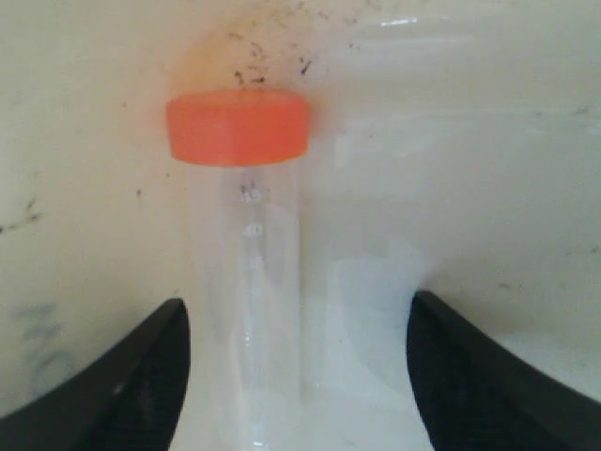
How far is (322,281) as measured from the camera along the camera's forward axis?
0.13m

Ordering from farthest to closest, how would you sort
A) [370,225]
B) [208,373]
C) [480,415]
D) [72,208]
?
[208,373] > [370,225] > [72,208] > [480,415]

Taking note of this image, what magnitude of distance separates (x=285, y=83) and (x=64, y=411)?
0.279 ft

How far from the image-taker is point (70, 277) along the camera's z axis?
0.10m

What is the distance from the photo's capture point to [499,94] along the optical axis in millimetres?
101

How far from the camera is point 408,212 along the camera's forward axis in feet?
0.39

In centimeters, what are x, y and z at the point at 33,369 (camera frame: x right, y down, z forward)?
(-5.3, 3.3, 9.3)

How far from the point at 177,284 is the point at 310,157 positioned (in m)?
0.05

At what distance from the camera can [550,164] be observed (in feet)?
0.33

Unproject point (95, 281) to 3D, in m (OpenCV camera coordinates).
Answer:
(-0.046, 0.017, 0.105)

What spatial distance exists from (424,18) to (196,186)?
0.238 ft

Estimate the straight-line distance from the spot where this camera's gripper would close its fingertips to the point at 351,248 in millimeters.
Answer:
26

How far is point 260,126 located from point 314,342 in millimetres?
74

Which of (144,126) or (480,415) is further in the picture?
(144,126)

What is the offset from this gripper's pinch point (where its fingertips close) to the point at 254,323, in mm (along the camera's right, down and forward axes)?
(-14, 6, 28)

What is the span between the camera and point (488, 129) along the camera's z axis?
0.341 feet

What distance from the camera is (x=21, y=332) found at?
3.55 inches

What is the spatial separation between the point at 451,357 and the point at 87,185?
8.2 centimetres

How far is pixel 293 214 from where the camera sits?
0.13 meters

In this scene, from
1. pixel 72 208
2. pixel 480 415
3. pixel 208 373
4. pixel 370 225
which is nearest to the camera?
pixel 480 415

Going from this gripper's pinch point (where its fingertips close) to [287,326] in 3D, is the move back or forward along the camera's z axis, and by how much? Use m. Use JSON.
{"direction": "forward", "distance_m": 0.025}

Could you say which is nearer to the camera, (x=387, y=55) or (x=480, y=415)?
(x=480, y=415)

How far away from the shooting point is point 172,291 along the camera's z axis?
13.1 cm

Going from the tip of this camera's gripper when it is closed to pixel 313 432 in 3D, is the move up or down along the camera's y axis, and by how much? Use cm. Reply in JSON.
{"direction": "down", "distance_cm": 4.4}

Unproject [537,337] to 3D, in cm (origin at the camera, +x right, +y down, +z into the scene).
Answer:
(5.9, 3.2, 11.5)

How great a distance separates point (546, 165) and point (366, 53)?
0.05 meters

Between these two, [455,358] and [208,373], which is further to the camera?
[208,373]
